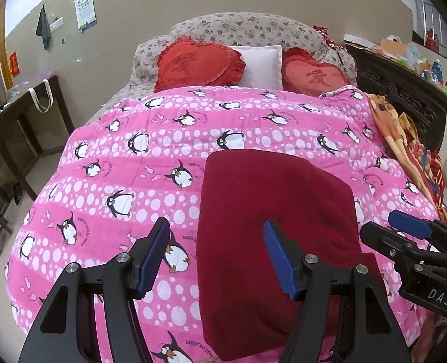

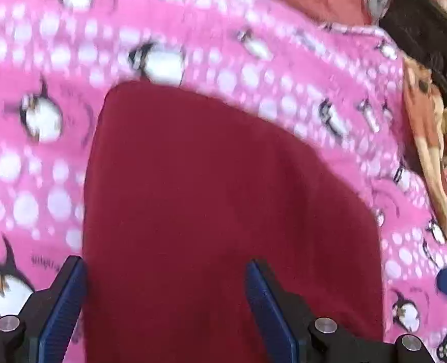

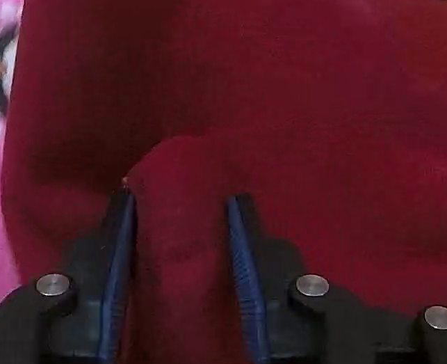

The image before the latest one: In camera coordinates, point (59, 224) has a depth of 17.8 centimetres.
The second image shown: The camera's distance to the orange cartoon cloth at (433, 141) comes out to 47.1 centimetres.
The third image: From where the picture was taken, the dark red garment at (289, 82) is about 16.3 centimetres away.
